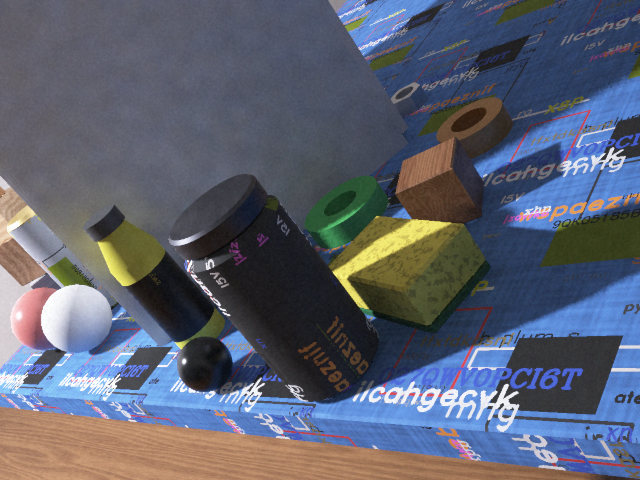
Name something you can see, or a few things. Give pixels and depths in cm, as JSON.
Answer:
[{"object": "sponge", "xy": [411, 270], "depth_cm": 45.1}]

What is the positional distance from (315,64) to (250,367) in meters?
0.267

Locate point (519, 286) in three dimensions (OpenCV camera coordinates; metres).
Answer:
(0.116, 0.027, 0.444)

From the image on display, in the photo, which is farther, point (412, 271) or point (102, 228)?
point (102, 228)

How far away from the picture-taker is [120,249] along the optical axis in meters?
0.580

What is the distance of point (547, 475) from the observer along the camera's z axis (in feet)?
3.700

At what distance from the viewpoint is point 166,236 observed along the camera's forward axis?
64.6 cm

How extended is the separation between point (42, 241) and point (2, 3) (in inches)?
10.99

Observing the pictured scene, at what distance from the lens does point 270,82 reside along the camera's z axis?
2.117ft

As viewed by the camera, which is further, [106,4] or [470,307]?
[106,4]

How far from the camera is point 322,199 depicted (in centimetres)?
66.6

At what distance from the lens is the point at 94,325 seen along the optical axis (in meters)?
0.731

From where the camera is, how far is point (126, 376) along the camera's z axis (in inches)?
26.17

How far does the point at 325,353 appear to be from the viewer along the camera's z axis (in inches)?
17.46

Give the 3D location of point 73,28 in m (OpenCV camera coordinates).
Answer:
(-0.188, -0.161, 0.583)

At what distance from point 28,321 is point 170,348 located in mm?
213

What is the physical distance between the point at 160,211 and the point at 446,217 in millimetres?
246

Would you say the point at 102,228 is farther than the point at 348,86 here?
No
